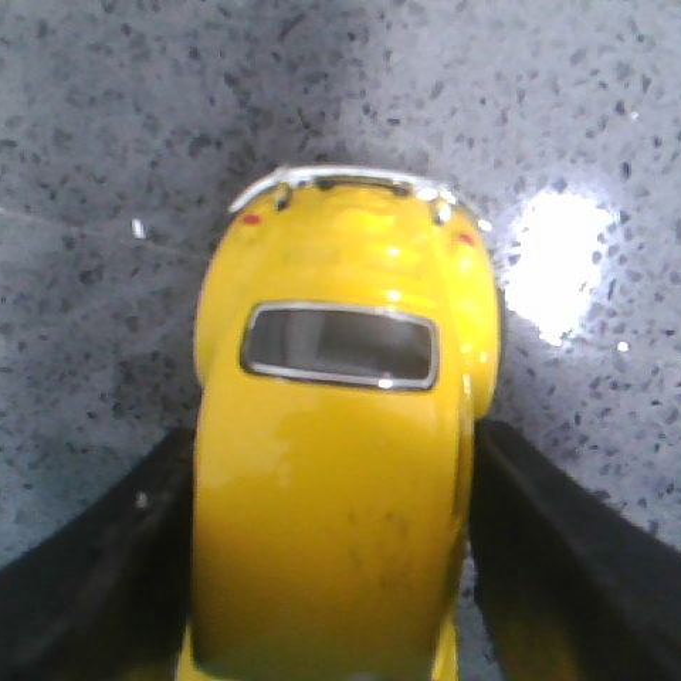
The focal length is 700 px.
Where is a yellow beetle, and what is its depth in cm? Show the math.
Pixel: (346, 332)
Edges: (199, 419), (471, 433)
Size in pixels = √((471 − 199)² + (433 − 419)²) = 272 px
Physical size ≈ 3.5 cm
Depth = focal length × physical size / size in pixels = 700 × 3.5 / 272 = 9.0 cm
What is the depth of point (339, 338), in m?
0.09
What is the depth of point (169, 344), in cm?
12.4
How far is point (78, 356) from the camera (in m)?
0.12
